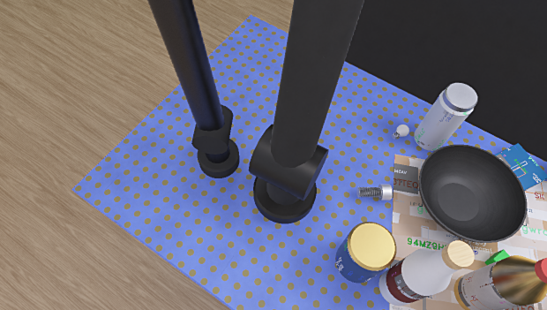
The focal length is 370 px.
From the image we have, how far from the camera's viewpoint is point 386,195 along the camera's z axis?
0.685 metres

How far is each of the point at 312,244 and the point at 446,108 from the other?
33.6cm

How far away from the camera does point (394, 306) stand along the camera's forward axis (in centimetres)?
61.7

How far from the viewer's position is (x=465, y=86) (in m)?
0.652

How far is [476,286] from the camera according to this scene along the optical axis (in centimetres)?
56.4

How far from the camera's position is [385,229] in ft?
1.862

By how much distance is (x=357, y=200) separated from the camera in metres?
0.707

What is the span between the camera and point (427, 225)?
68.5 centimetres

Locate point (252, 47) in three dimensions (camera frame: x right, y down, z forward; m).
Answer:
(-0.049, -0.257, 0.886)

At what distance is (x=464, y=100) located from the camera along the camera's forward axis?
0.638 m

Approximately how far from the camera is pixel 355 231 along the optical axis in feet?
1.851

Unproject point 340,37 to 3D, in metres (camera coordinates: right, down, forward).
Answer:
(0.067, -0.116, 0.367)

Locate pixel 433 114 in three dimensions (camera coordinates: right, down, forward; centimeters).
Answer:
(29.6, -7.5, 68.5)
